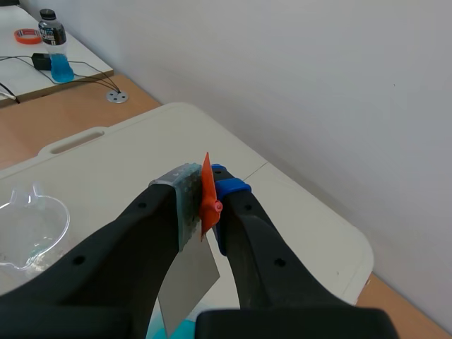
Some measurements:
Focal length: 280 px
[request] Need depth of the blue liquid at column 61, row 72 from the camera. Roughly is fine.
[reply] 37 inches
